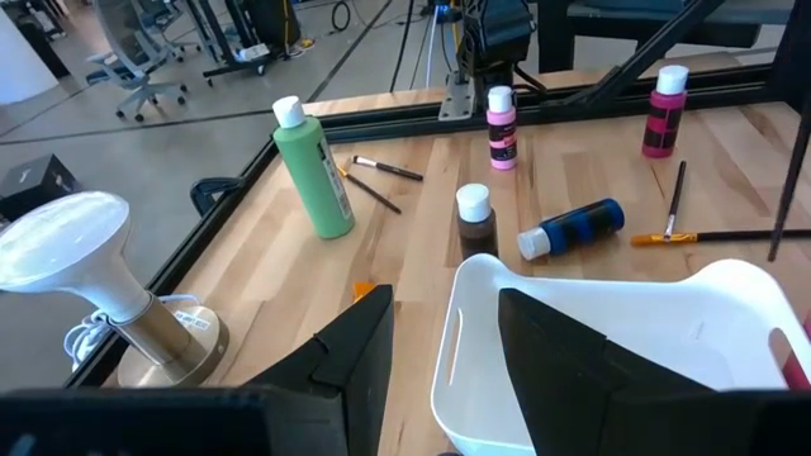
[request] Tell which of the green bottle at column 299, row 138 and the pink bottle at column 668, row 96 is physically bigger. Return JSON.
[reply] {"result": "green bottle"}
